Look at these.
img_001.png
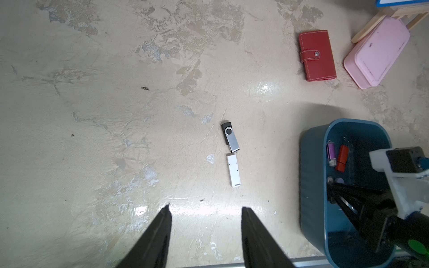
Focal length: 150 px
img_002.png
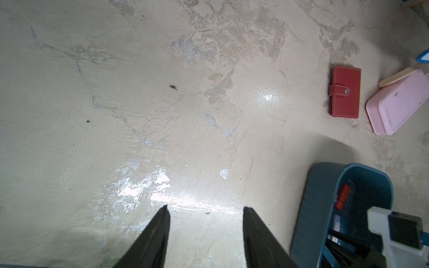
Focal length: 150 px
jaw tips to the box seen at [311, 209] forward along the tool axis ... 5 in.
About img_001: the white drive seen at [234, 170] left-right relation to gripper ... Right.
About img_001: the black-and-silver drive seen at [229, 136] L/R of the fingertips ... Right.
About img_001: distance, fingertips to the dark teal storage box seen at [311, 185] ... 11 in.
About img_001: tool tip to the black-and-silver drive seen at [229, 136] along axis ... 7 in.
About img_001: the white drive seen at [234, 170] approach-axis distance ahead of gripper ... 6 in.
